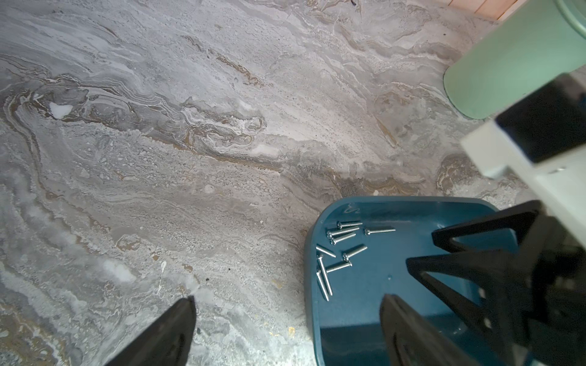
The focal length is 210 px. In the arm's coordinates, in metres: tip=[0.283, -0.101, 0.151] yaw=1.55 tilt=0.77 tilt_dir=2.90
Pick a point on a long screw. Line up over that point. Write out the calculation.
Long screw: at (363, 247)
Going straight down, the gripper lands at: (262, 271)
Error right in the image ≈ 0.122 m
Error up in the image ≈ 0.024 m
Image right, in the arm's axes = (cos(yaw), sin(yaw)) = (cos(1.55), sin(1.55)) = (0.021, 1.000)
Image up, in the arm's axes = (-sin(yaw), cos(yaw)) = (-1.000, 0.021)
Move = error right × image right + error up × image up = 0.122 × (0.021, 1.000) + 0.024 × (-1.000, 0.021) = (-0.021, 0.123) m
Target = tip + move = (0.283, -0.101) + (-0.021, 0.123) = (0.262, 0.022) m
Distance to move = √((-0.021)² + 0.123²) = 0.125 m
Already lined up (within 0.02 m)? 0.125 ≥ 0.02, so no
